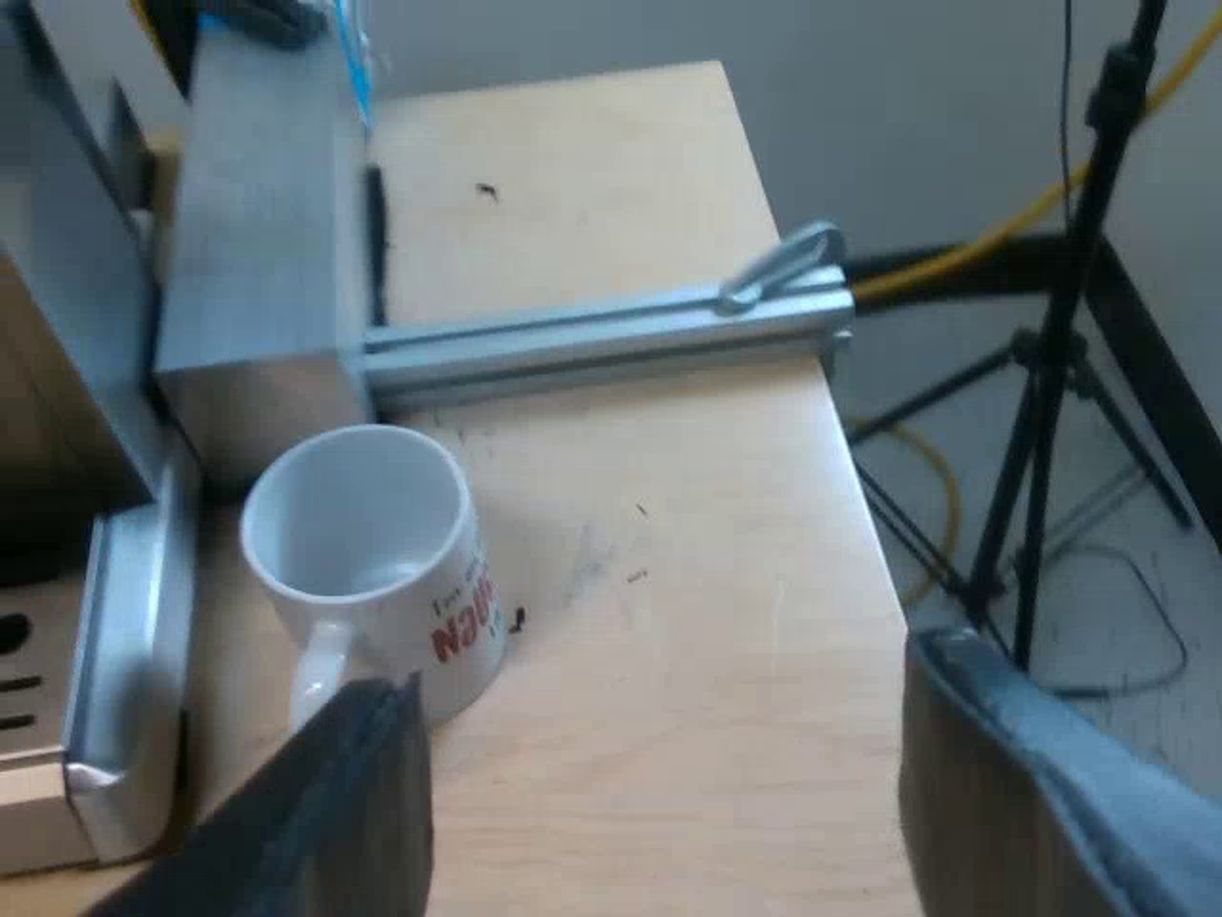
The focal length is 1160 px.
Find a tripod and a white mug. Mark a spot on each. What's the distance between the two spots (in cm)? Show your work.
Tripod: at (1041, 402), depth ≈ 105.9 cm
White mug: at (443, 618), depth ≈ 43.0 cm
Difference in the image plane ≈ 45.7 cm
Depth difference = 105.9 - 43.0 = 62.9 cm
Distance = √(difference in the image plane² + depth difference²) = √(45.7² + 62.9²) = 77.7 cm
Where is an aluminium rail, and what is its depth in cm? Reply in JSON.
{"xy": [611, 335], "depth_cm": 56.6}
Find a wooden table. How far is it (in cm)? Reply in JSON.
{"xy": [707, 575], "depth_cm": 51.3}
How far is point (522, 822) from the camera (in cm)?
44.7
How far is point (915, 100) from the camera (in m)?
1.47
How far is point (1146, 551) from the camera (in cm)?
144.5
